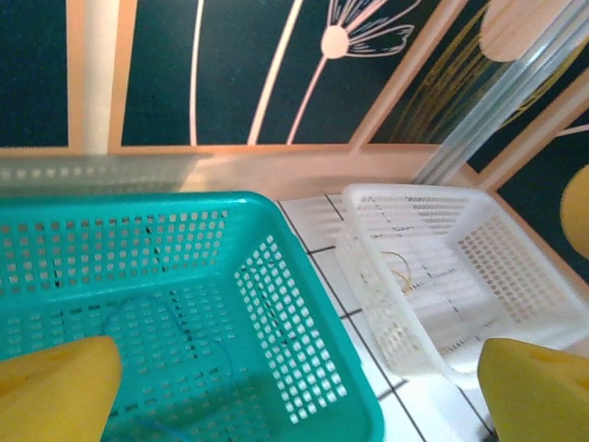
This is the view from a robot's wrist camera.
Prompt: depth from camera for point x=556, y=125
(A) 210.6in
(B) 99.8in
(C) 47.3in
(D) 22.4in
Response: (D) 22.4in

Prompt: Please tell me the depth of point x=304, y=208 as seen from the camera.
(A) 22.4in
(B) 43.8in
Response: (A) 22.4in

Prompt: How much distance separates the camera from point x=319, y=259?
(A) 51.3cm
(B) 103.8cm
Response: (A) 51.3cm

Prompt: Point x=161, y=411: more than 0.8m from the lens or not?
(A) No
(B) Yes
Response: (A) No

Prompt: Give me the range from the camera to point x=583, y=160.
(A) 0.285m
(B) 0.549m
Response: (B) 0.549m

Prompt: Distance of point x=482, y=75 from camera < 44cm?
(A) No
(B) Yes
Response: (A) No

